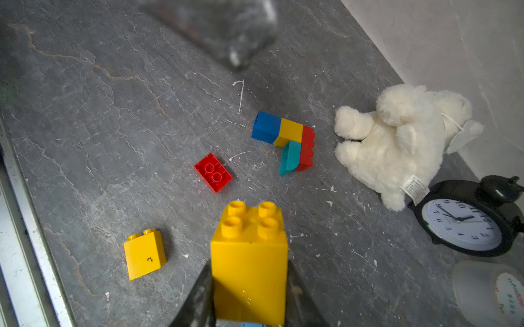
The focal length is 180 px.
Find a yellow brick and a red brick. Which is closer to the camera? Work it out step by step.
Yellow brick: at (249, 260), depth ≈ 7.0 cm
Red brick: at (213, 172), depth ≈ 26.1 cm
Depths: 7.0 < 26.1
Closer: yellow brick
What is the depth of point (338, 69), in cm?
39.9
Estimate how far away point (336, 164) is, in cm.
32.7
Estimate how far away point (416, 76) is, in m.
0.435
